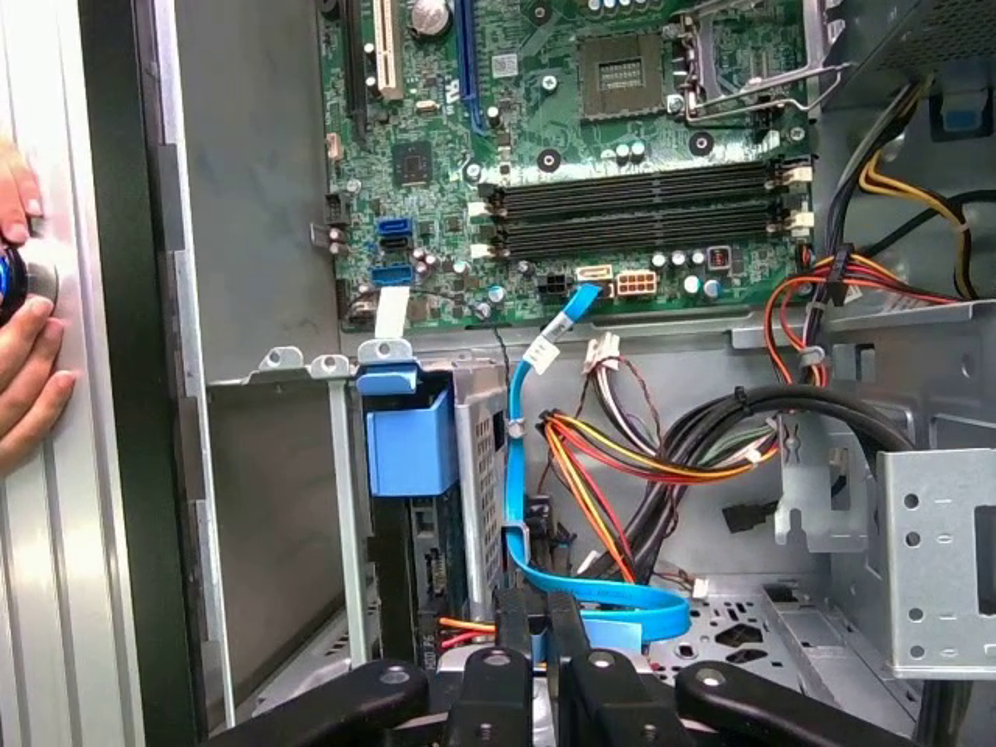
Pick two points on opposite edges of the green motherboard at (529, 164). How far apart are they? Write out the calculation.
True span ~ 23.9 cm
Endpoints: (330, 164), (806, 164)
Span in the image = 806 - 330 = 476 px
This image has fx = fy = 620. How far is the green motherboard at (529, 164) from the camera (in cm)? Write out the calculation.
Distance from the camera = focal length * true span / span in the image = 620 * 23.9 / 476 = 31.1 cm
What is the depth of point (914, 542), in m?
0.160
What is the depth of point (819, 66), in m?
0.268
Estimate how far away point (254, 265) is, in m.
0.267
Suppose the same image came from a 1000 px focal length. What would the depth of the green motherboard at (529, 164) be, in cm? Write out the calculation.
Distance from the camera = focal length * true span / span in the image = 1000 * 23.9 / 476 = 50.2 cm
